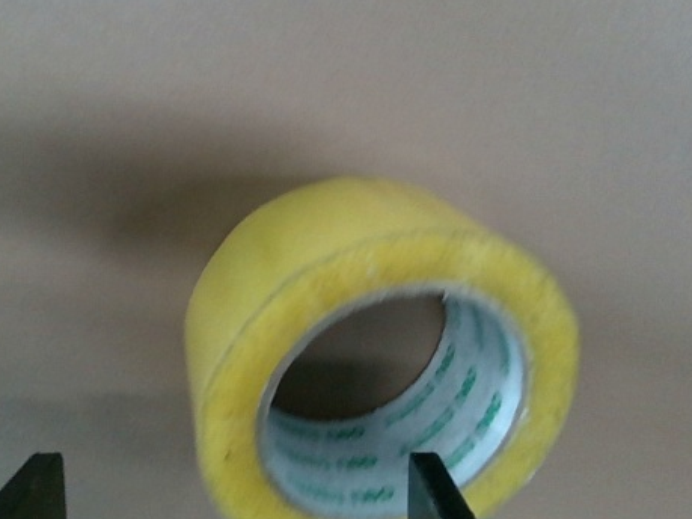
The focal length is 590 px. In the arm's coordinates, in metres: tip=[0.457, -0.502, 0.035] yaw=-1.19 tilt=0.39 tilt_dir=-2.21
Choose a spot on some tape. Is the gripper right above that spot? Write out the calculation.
Tape: pixel (315, 488)
Where the gripper would land: (238, 466)
Gap right in the picture ≈ 0.022 m
Gap up in the picture ≈ -0.014 m
Picture right, in the arm's axes = (cos(yaw), sin(yaw)) = (cos(-1.19), sin(-1.19)) = (0.372, -0.928)
Picture up, in the arm's axes = (-sin(yaw), cos(yaw)) = (0.928, 0.372)
Move = gap right * picture right + gap up * picture up = 0.022 * (0.372, -0.928) + (-0.014) * (0.928, 0.372) = (-0.005, -0.026) m
Target = tip + move = (0.457, -0.502) + (-0.005, -0.026) = (0.452, -0.528) m
Distance to move = sqrt((-0.005)^2 + (-0.026)^2) = 0.026 m
Lined up (within 0.02 m)? 0.026 >= 0.02, so no
